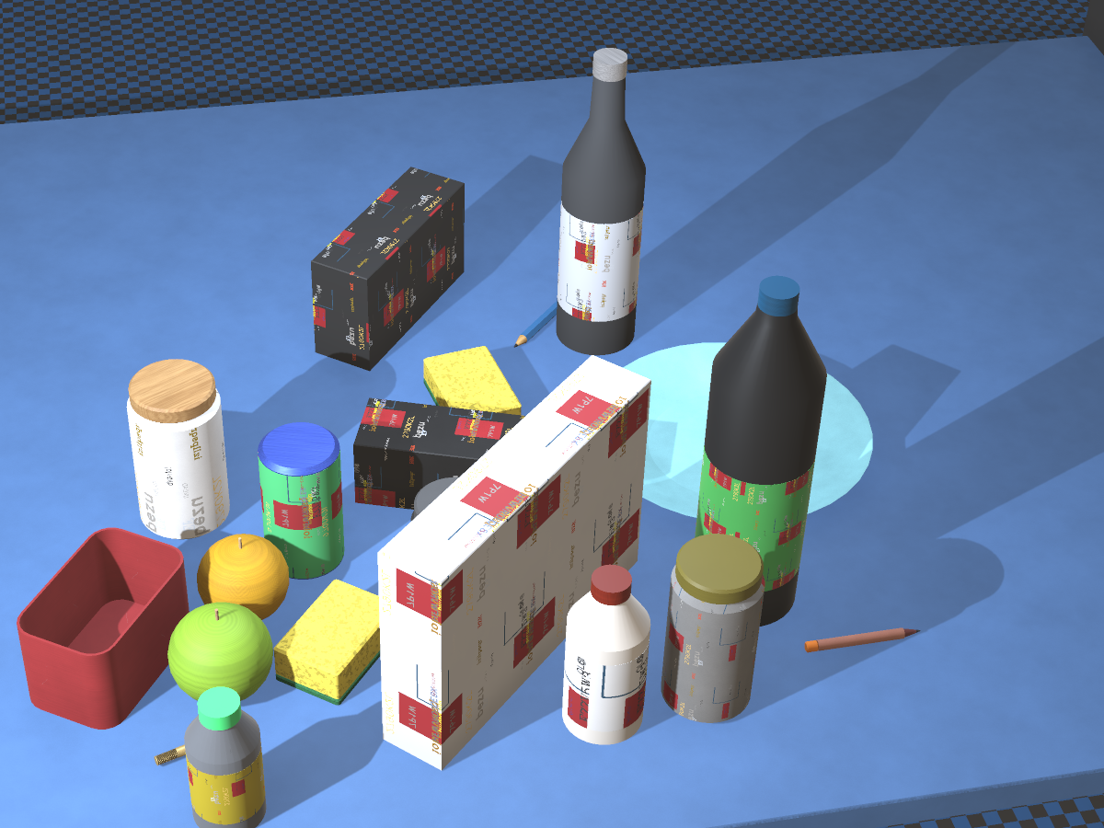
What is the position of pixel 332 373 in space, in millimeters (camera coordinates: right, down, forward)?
(-205, -38, 1959)

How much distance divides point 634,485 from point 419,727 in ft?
0.904

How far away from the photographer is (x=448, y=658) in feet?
4.982

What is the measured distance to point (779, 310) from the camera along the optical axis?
154.7cm

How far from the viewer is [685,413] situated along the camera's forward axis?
6.305ft

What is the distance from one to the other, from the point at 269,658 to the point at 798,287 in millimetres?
493

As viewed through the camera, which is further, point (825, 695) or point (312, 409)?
point (312, 409)

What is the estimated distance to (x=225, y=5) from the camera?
381.3 centimetres

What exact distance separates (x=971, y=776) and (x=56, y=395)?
889 mm

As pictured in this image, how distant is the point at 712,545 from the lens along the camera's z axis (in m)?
1.578

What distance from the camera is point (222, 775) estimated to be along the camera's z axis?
1.486m

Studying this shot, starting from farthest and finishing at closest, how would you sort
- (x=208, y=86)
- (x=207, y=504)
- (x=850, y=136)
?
(x=208, y=86), (x=850, y=136), (x=207, y=504)

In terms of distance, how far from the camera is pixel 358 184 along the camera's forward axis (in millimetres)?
2209

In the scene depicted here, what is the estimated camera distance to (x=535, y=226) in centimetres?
215.8

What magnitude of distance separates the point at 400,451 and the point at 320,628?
194 mm

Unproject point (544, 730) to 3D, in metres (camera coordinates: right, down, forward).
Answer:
(-0.006, 0.245, 1.620)

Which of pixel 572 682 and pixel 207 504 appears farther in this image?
pixel 207 504

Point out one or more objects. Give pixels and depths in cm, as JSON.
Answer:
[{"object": "jar", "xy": [178, 449], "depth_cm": 170.5}]
